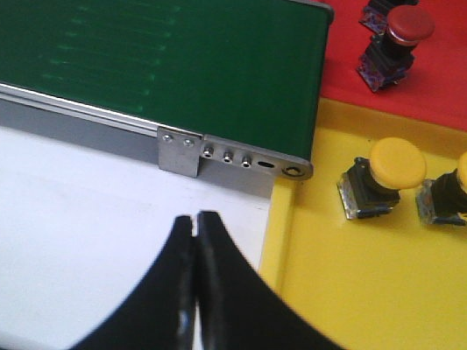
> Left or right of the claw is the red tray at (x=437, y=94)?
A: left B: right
B
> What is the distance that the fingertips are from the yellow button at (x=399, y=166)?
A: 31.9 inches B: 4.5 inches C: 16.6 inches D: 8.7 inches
D
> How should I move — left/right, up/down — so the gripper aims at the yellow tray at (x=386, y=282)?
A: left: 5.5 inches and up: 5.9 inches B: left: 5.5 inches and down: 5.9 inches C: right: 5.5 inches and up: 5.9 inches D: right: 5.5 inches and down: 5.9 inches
D
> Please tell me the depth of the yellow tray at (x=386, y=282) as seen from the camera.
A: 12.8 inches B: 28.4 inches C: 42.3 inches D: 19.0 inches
A
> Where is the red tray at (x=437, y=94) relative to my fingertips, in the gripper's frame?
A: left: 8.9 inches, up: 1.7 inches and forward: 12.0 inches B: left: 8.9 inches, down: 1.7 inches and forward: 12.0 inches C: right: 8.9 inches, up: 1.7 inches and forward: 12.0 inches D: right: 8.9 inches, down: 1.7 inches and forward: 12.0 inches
D
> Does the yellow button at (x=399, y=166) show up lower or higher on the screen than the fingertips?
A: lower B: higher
B
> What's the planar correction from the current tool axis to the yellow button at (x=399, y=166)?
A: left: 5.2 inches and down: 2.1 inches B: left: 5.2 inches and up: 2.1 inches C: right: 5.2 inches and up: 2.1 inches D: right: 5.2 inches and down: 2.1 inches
D
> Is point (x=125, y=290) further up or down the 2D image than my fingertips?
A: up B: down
B
